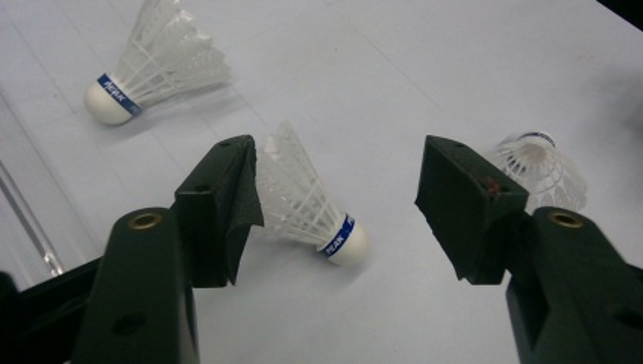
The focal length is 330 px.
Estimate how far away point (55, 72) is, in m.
0.21
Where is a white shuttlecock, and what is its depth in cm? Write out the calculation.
Pixel: (304, 217)
Edges: (271, 228), (324, 190)
Size in pixels = √((324 - 271)² + (228 - 190)²) = 65 px
Real size ≈ 3.2 cm
Depth = focal length × real size / size in pixels = 330 × 3.2 / 65 = 16.2 cm
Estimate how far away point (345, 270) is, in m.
0.18
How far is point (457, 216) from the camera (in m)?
0.09
